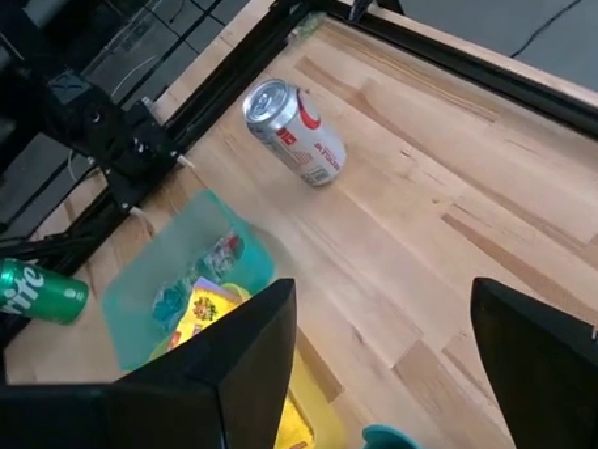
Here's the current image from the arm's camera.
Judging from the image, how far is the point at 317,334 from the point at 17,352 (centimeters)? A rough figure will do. 53 cm
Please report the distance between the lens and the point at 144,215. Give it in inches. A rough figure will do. 27 in
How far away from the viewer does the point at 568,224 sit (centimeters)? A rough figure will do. 33 cm
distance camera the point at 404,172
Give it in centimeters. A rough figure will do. 45 cm
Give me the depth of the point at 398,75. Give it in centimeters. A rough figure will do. 51 cm
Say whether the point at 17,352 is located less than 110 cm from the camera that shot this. yes
